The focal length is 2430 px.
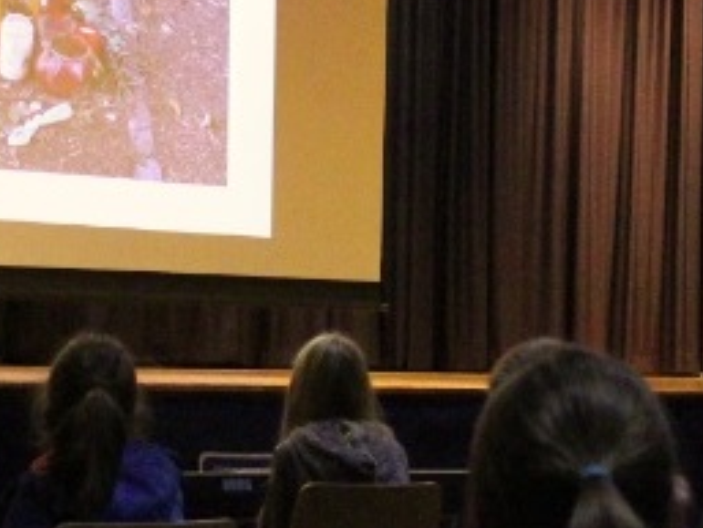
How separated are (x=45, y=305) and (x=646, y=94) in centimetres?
308

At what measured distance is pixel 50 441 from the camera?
4290mm

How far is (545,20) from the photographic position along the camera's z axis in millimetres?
10379

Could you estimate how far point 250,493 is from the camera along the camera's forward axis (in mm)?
6196

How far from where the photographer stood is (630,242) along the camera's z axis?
10598mm

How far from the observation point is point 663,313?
1070cm

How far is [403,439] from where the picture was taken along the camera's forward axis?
7.50 m

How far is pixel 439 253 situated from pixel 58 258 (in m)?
2.97

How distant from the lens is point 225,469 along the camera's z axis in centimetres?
654

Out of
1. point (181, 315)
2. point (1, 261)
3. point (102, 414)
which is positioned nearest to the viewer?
point (102, 414)

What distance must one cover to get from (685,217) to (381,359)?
1607 mm

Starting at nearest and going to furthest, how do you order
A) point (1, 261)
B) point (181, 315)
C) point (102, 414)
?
point (102, 414)
point (1, 261)
point (181, 315)

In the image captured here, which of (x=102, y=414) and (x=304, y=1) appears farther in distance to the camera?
(x=304, y=1)

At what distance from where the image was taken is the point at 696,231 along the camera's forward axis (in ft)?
35.4

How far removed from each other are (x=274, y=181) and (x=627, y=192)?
9.72 feet

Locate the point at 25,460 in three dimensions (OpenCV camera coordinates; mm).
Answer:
(-899, 544, 6766)

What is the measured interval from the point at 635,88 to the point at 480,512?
29.6 ft

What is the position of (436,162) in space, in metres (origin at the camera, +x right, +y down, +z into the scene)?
(0.36, -0.43, 10.21)

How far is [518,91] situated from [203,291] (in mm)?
2881

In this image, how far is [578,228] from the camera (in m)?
10.5

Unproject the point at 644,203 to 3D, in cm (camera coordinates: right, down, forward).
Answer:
(129, -26, 1062)

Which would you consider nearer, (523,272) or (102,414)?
(102,414)
